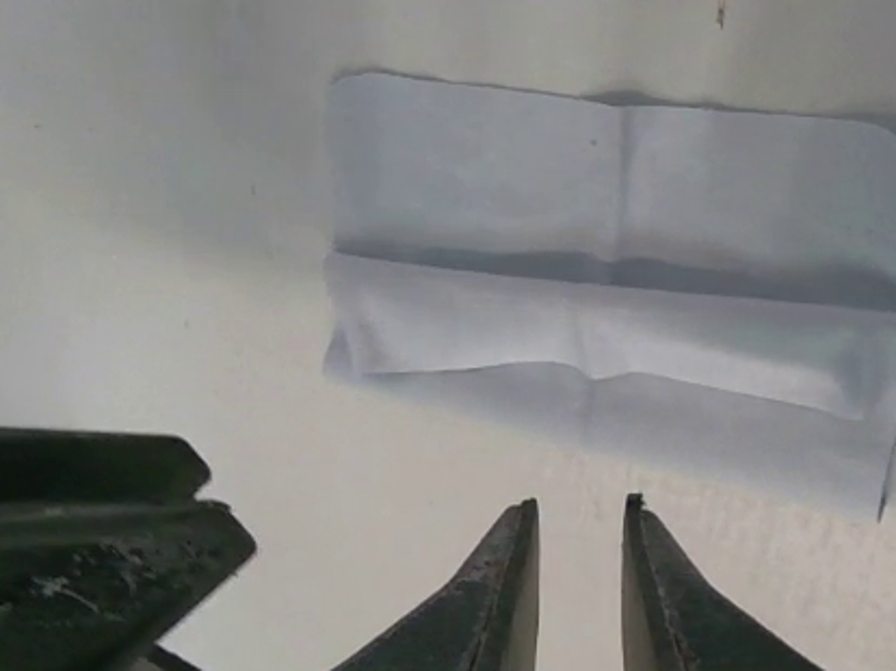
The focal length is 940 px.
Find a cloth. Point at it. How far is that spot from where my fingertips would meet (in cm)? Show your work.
Where the fingertips would meet: pixel (577, 526), depth ≈ 14.9 cm
Cloth: pixel (628, 273), depth ≈ 18.8 cm
Ahead = object depth - fingertip depth = 18.8 - 14.9 = 3.9 cm
Right of the fingertips ≈ 1.0 cm
Down from the fingertips ≈ -4.6 cm
Distance = sqrt(ahead^2 + right^2 + down^2) = sqrt(3.9^2 + 1.0^2 + (-4.6)^2) = 6.1 cm
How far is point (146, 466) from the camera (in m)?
0.181
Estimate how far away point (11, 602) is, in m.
0.145
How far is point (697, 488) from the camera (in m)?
0.199
